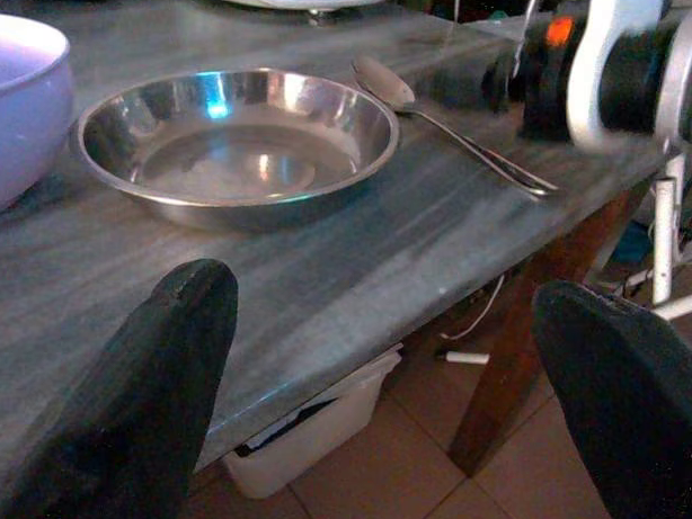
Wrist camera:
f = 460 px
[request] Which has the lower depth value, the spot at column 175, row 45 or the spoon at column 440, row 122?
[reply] The spoon at column 440, row 122.
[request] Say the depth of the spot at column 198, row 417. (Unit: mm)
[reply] 78 mm.
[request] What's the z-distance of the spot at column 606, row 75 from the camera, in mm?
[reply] 206 mm.
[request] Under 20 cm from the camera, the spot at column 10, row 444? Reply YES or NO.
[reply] YES.
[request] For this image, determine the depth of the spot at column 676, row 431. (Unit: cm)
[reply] 6.0 cm.
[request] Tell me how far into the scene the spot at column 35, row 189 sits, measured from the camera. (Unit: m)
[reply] 0.229 m.
